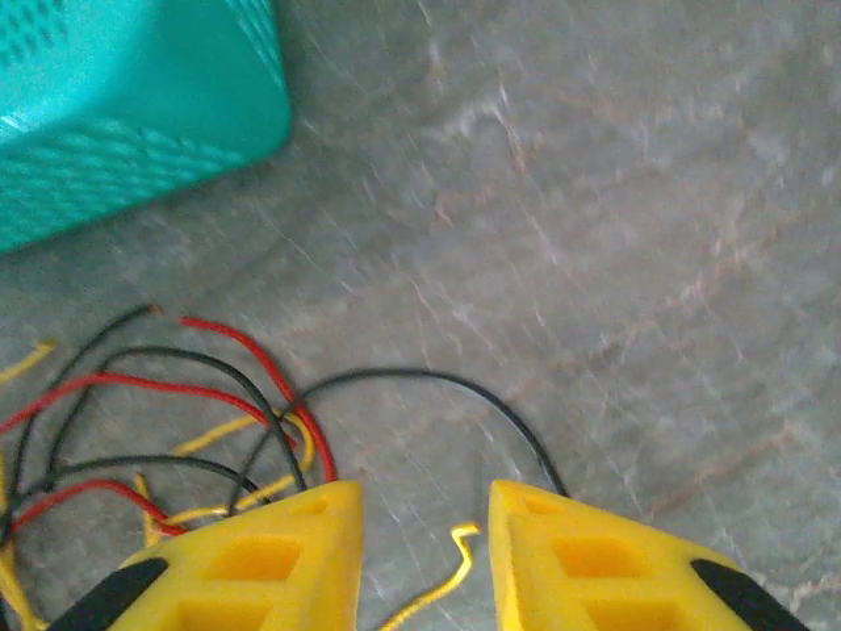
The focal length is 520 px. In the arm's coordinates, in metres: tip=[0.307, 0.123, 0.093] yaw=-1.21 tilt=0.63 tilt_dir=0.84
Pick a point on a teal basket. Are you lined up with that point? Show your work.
Teal basket: pixel (197, 78)
Where the gripper would land if it went straight down: (502, 440)
Offset right in the image ≈ -0.065 m
Offset up in the image ≈ 0.098 m
Image right, in the arm's axes = (cos(yaw), sin(yaw)) = (cos(-1.21), sin(-1.21)) = (0.353, -0.936)
Image up, in the arm's axes = (-sin(yaw), cos(yaw)) = (0.936, 0.353)
Move = offset right × image right + offset up × image up = -0.065 × (0.353, -0.936) + 0.098 × (0.936, 0.353) = (0.069, 0.095) m
Target = tip + move = (0.307, 0.123) + (0.069, 0.095) = (0.376, 0.218) m
Distance to move = √(0.069² + 0.095²) = 0.117 m
Lined up (within 0.02 m)? 0.117 ≥ 0.02, so no
